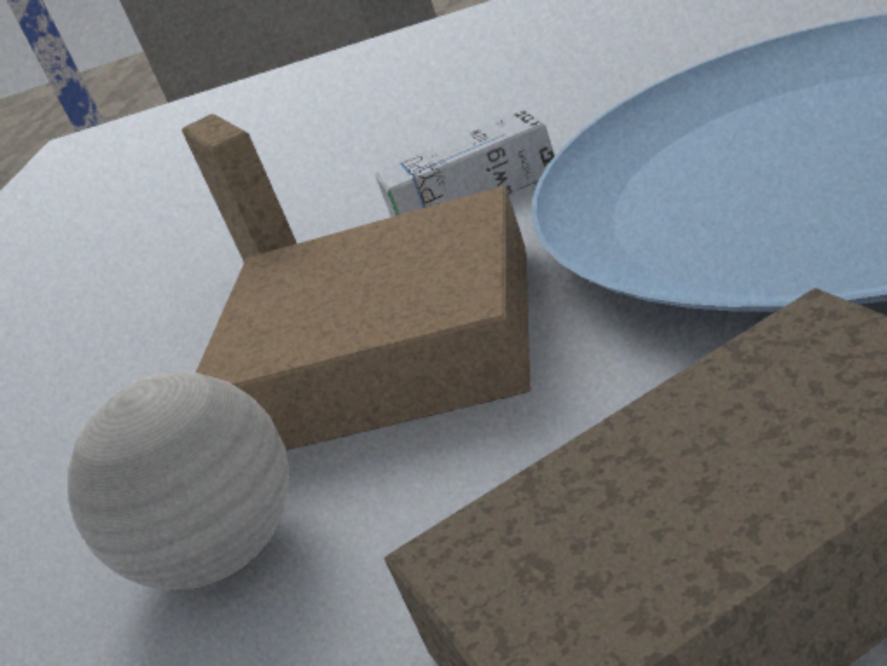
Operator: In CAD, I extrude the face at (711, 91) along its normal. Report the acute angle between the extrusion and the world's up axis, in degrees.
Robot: 27
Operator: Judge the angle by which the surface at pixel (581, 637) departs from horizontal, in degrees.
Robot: 0
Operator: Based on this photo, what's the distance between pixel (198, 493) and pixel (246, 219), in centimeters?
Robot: 12.7
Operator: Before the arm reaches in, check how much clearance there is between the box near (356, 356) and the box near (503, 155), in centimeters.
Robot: 2.9
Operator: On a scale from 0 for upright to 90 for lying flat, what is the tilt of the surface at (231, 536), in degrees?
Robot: 12
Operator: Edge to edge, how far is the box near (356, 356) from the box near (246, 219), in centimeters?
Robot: 0.8
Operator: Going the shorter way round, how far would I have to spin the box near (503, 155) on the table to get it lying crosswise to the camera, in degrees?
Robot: 16
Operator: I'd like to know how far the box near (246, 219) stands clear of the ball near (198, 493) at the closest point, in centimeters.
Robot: 8.8
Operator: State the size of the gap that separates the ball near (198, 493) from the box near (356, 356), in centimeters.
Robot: 1.1
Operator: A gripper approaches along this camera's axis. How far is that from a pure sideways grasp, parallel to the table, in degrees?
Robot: 29
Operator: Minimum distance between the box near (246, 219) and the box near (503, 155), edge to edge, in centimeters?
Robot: 3.1
